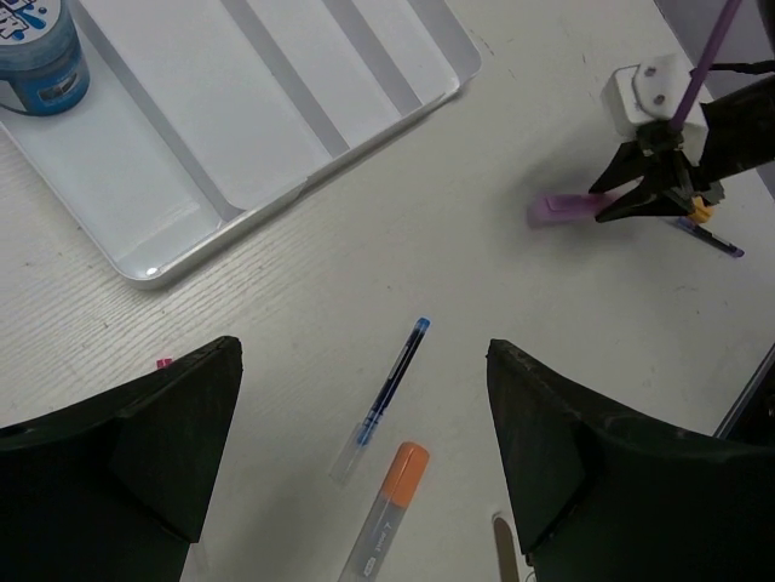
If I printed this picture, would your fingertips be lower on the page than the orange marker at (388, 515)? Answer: no
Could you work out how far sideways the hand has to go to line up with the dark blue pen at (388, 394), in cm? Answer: right: 1.2 centimetres
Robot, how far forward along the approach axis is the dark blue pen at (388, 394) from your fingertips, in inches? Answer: 3.7 inches
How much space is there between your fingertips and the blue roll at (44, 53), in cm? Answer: 26.2 centimetres
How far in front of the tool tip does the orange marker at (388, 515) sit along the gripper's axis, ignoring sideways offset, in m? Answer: 0.017 metres
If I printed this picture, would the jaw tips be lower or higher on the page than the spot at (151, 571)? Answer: higher
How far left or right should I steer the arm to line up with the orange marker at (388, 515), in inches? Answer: right: 0.5 inches
